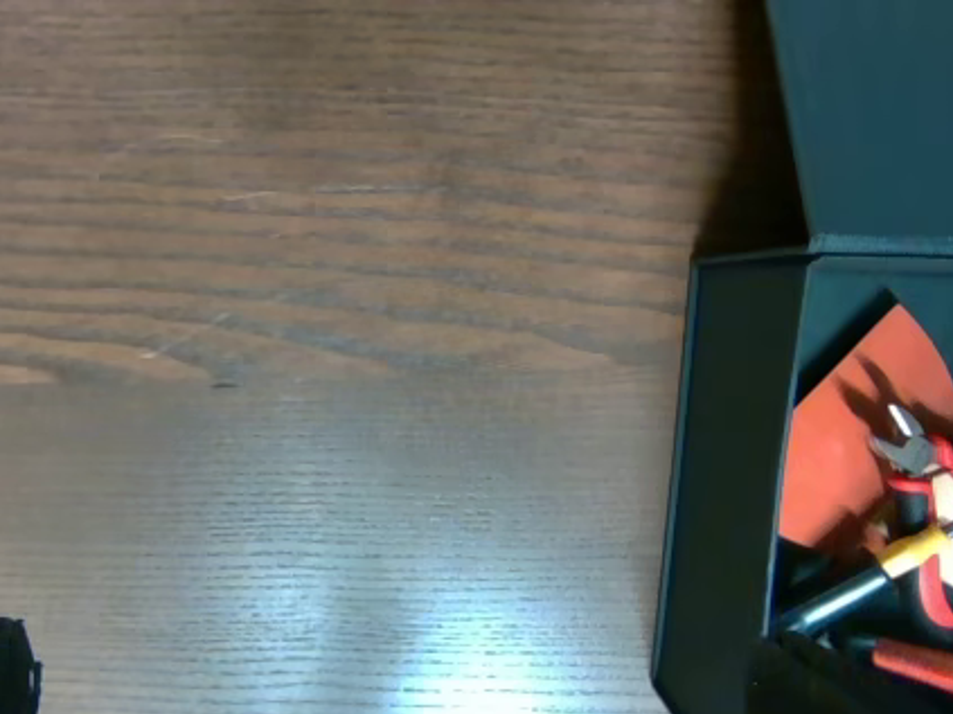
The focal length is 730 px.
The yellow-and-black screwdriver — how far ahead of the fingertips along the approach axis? About 143 millimeters
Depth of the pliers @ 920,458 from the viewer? About 261 millimeters
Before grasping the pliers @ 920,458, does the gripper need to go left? No
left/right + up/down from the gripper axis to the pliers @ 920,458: 190 millimeters right, 60 millimeters down
